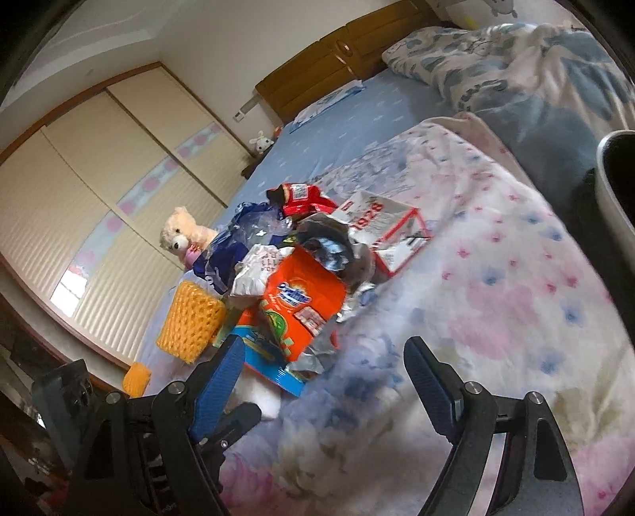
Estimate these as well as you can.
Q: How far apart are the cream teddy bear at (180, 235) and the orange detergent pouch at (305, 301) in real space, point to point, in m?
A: Approx. 0.583 m.
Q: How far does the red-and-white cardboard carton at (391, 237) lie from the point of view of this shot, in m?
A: Approx. 0.162 m.
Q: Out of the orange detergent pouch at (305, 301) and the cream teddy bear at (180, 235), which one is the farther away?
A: The cream teddy bear.
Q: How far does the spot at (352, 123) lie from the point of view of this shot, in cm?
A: Approx. 85.9 cm.
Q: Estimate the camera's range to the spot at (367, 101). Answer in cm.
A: Approx. 100.9 cm.
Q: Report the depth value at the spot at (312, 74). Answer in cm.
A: Approx. 162.3 cm.
